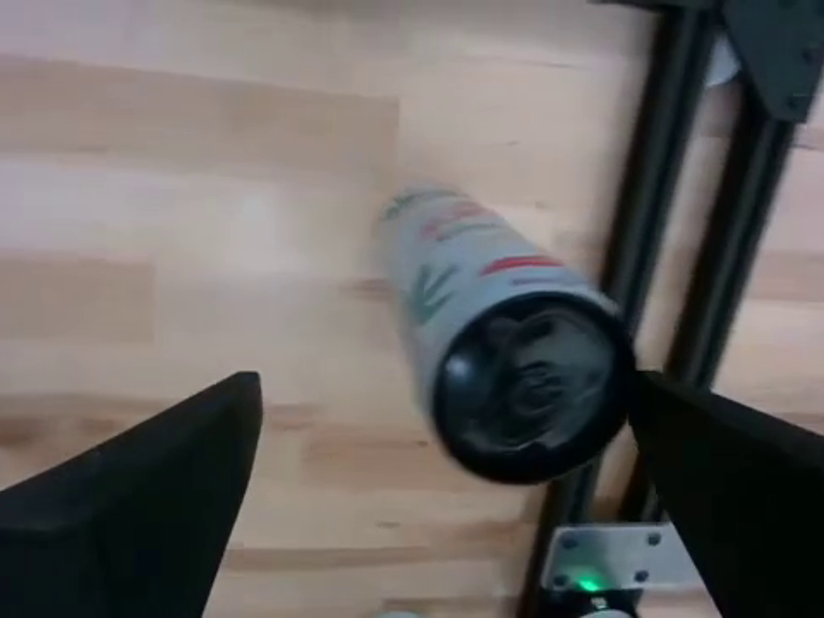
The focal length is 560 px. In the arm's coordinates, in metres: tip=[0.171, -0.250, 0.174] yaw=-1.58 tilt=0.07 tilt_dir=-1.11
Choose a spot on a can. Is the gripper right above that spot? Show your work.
Can: pixel (514, 332)
Where the gripper would land: (437, 330)
Gap right in the image ≈ 0.018 m
Gap up in the image ≈ 0.003 m
Image right, in the arm's axes = (cos(yaw), sin(yaw)) = (cos(-1.58), sin(-1.58)) = (-0.009, -1.000)
Image up, in the arm's axes = (-sin(yaw), cos(yaw)) = (1.000, -0.009)
Move = gap right × image right + gap up × image up = 0.018 × (-0.009, -1.000) + 0.003 × (1.000, -0.009) = (0.003, -0.018) m
Target = tip + move = (0.171, -0.250) + (0.003, -0.018) = (0.174, -0.268) m
Length of the move = √(0.003² + (-0.018)²) = 0.018 m
Lined up (within 0.02 m)? 0.018 < 0.02, so yes
